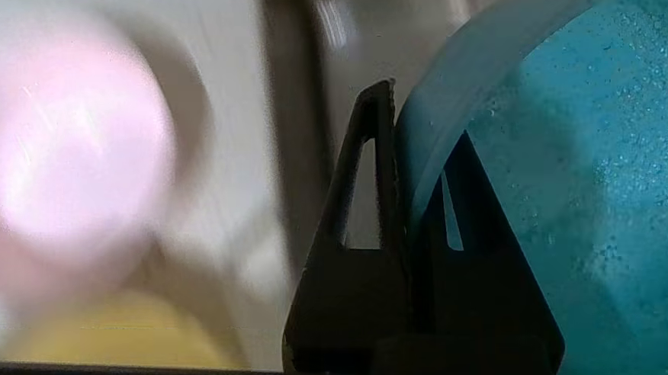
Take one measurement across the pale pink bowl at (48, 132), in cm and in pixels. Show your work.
Physical size ≈ 14.8 cm
Endpoints: (2, 299), (81, 14)
Size in the image = √((81 - 2)² + (299 - 14)²) = 296 px
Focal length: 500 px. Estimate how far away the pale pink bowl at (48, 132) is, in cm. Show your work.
Depth = focal length × physical size / size in the image = 500 × 14.8 / 296 = 25.0 cm
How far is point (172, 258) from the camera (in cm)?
23.5
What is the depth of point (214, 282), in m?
0.232
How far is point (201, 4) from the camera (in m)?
0.268
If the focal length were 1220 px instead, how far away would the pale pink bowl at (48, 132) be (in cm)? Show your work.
Depth = focal length × physical size / size in the image = 1220 × 14.8 / 296 = 61.0 cm
